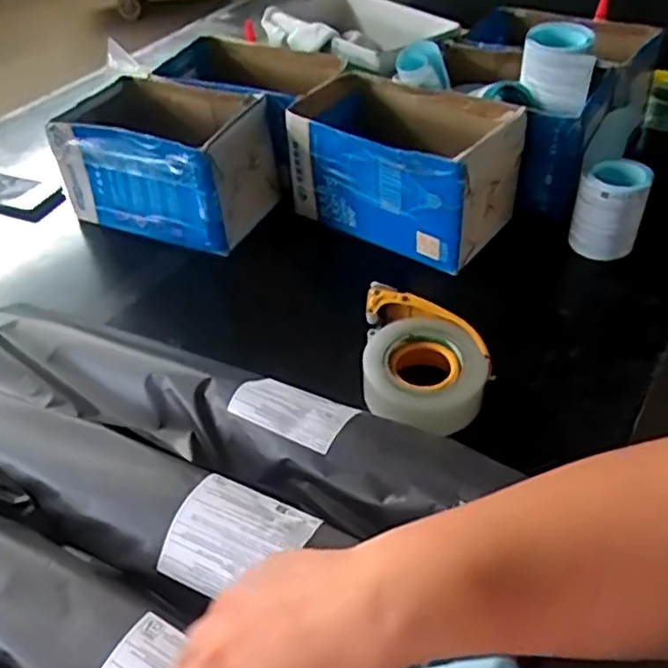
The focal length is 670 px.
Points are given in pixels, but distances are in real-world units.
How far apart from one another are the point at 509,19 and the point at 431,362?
815 millimetres

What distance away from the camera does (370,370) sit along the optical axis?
676 millimetres

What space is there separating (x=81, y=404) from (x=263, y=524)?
23.5 centimetres

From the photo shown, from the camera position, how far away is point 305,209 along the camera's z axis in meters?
0.99

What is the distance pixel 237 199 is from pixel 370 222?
7.50 inches

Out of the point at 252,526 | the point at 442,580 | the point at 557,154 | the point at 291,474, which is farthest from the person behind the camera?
the point at 557,154

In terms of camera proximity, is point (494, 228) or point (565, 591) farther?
point (494, 228)

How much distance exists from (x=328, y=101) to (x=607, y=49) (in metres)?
0.48

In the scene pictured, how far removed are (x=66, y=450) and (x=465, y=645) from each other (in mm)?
393

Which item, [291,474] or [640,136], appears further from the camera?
[640,136]

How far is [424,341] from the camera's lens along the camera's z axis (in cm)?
72.0

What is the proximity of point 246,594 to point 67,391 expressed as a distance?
0.38 m

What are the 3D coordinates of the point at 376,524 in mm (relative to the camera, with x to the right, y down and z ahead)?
(34, 149, 524)

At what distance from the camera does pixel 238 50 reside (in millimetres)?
1145

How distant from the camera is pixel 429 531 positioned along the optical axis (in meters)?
0.32

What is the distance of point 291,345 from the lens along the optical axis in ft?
3.63

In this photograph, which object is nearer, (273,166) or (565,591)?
(565,591)

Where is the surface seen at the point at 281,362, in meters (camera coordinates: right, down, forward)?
(-0.087, 0.047, 1.115)

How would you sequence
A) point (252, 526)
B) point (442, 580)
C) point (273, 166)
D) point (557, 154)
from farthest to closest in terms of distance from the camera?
point (273, 166), point (557, 154), point (252, 526), point (442, 580)

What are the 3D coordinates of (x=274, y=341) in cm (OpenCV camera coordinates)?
(-9.8, 1.2, 110.4)

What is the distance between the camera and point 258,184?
0.97 metres

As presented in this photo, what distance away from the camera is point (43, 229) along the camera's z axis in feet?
3.44

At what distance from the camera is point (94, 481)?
0.56 m
